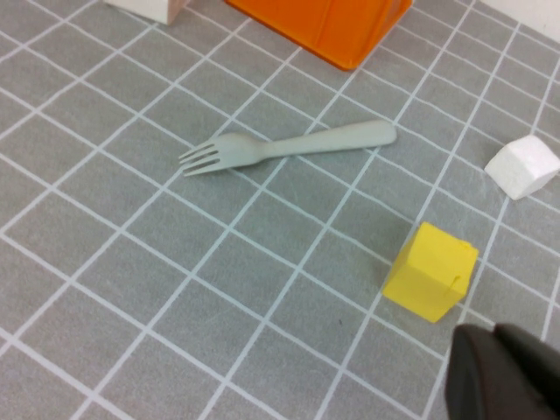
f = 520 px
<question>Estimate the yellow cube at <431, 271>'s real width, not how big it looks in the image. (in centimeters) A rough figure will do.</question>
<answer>4 centimeters</answer>
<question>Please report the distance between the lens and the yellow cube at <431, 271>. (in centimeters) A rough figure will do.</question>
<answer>28 centimeters</answer>
